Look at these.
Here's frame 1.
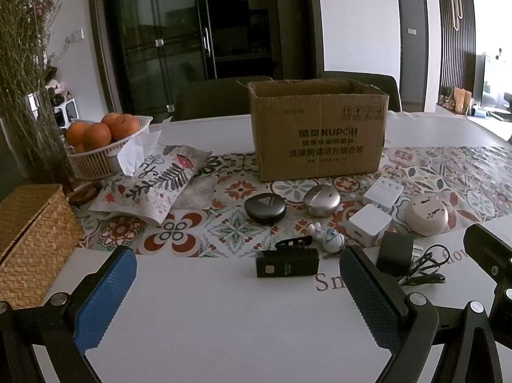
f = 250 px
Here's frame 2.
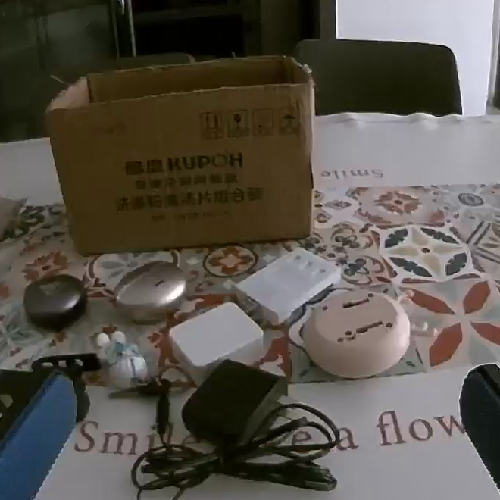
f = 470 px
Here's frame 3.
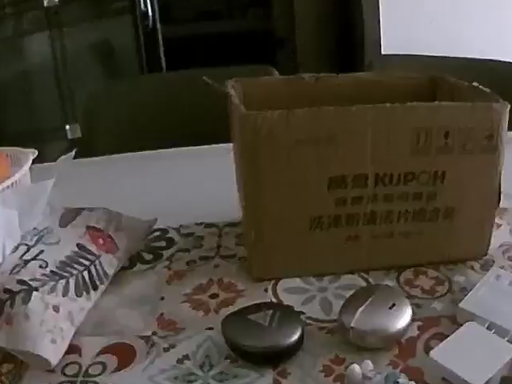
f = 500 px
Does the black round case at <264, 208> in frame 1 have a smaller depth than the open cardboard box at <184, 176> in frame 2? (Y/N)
Y
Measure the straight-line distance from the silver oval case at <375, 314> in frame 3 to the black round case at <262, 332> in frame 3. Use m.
0.081 m
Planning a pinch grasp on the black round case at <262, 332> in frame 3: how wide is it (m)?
0.058 m
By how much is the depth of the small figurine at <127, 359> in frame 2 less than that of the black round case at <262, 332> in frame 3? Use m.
0.052 m
